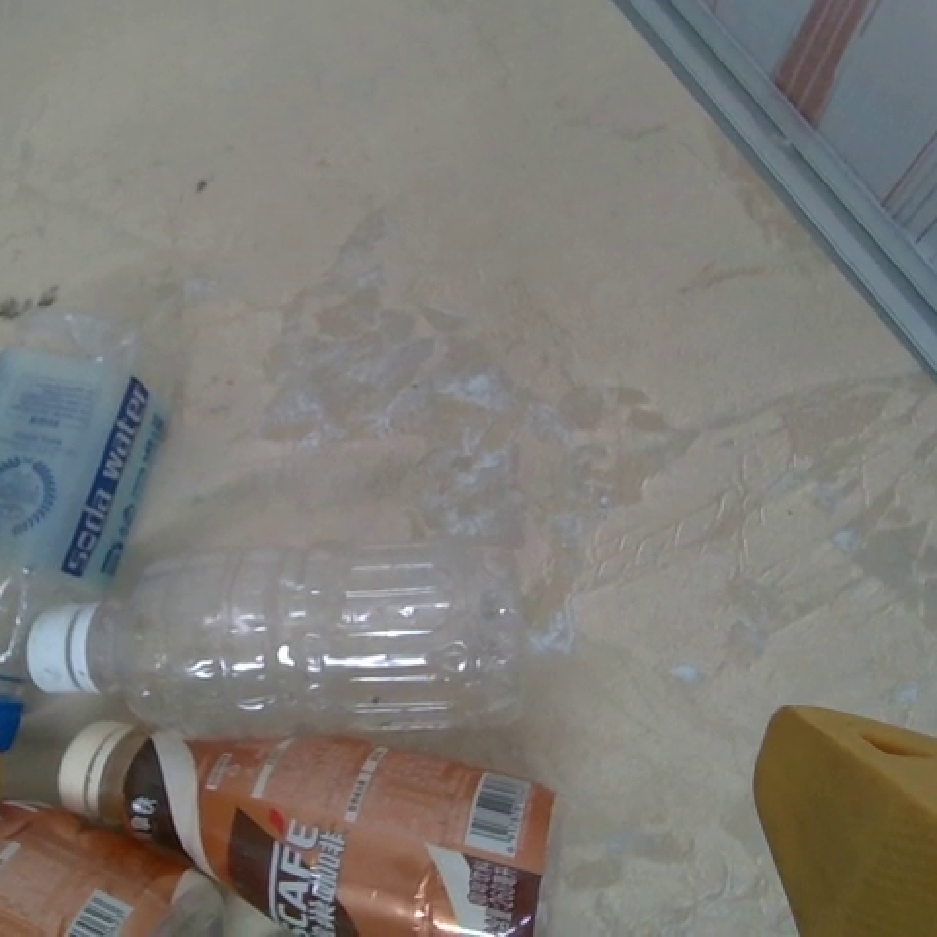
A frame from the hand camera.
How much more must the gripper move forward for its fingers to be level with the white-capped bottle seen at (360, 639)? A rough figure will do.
about 112 mm
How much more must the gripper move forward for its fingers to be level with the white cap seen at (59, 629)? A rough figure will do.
about 136 mm
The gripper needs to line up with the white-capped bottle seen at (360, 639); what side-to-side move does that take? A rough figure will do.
left: 5 mm
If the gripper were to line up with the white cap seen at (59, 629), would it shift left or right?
left
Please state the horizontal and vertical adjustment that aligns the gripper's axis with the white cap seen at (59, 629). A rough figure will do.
left: 107 mm, then down: 94 mm
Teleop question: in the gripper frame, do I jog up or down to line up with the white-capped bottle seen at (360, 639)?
down
